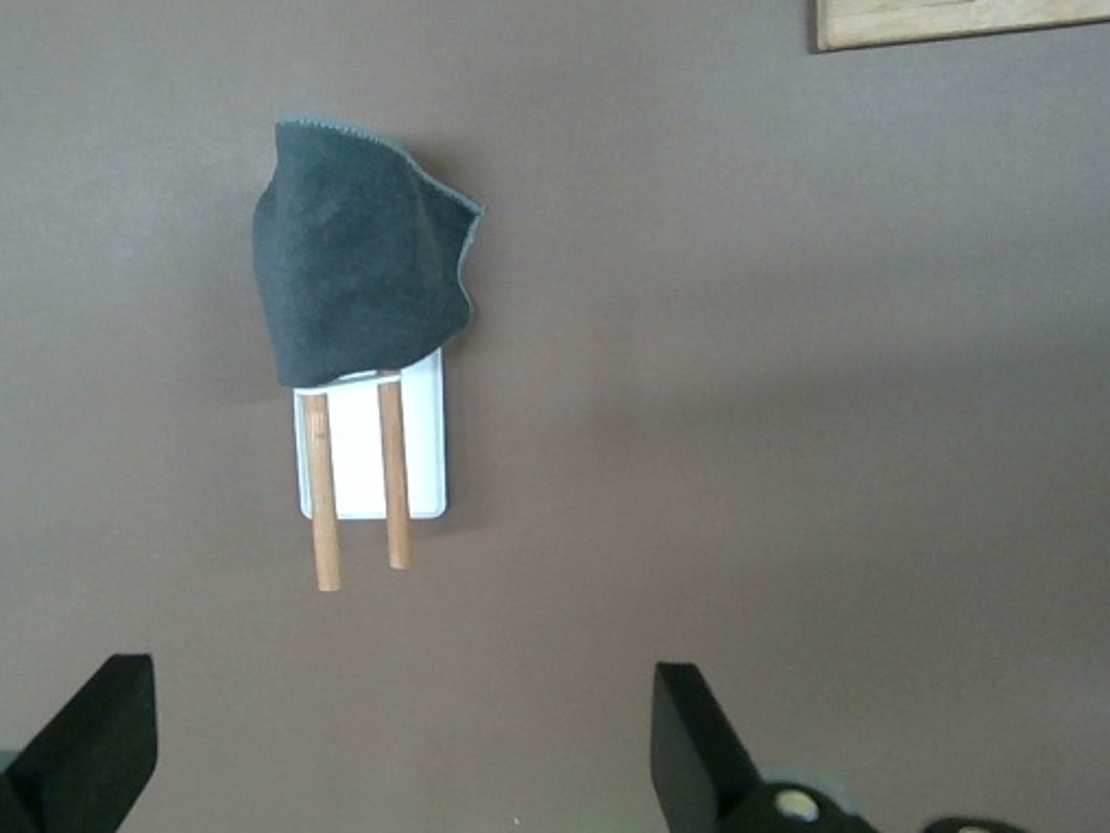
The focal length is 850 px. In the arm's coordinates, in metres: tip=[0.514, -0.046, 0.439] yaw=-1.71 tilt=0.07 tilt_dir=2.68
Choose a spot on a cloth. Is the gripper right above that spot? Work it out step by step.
Cloth: pixel (360, 254)
Going straight down, the gripper lands at: (458, 380)
Gap right in the image ~ -0.050 m
Gap up in the image ~ 0.089 m
Image right, in the arm's axes = (cos(yaw), sin(yaw)) = (cos(-1.71), sin(-1.71)) = (-0.139, -0.990)
Image up, in the arm's axes = (-sin(yaw), cos(yaw)) = (0.990, -0.139)
Move = gap right * image right + gap up * image up = -0.050 * (-0.139, -0.990) + 0.089 * (0.990, -0.139) = (0.095, 0.037) m
Target = tip + move = (0.514, -0.046) + (0.095, 0.037) = (0.609, -0.009) m
Distance to move = sqrt(0.095**2 + 0.037**2) = 0.102 m
Lined up (within 0.02 m)? 0.102 >= 0.02, so no
